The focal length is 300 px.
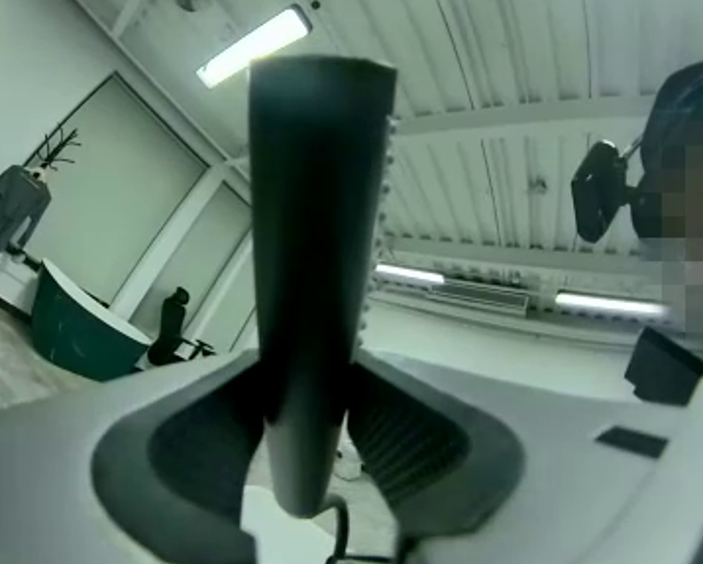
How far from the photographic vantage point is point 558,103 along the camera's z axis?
1334 millimetres

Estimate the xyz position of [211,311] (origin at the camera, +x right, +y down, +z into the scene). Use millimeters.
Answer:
(-1678, 415, 3410)

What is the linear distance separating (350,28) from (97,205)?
2.811 m

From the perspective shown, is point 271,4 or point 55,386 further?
point 55,386

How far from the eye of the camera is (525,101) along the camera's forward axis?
1442 mm

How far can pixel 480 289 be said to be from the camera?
3.586 meters

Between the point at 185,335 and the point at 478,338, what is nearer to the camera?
the point at 185,335

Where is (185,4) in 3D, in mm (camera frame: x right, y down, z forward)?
(-954, -1592, 1065)

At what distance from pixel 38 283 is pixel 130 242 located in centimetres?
110.9

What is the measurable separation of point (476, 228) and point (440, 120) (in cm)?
139.1

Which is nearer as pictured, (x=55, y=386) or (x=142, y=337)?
(x=55, y=386)

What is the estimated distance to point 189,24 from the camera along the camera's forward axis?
1.535 metres

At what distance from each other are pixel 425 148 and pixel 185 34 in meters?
2.245

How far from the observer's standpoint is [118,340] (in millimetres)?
2133

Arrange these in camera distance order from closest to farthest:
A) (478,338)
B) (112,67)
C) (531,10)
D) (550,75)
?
(531,10), (550,75), (112,67), (478,338)

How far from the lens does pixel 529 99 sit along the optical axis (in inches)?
55.94

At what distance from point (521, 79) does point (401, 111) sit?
820 millimetres

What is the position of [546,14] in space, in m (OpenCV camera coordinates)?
(1.012, -1.179, 0.937)

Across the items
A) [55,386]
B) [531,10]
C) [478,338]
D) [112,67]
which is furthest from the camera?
[478,338]

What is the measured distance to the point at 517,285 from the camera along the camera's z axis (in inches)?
138.30

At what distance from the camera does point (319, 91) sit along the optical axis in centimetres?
5.3

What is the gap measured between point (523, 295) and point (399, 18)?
317.5 centimetres

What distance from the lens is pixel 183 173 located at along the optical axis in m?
2.871
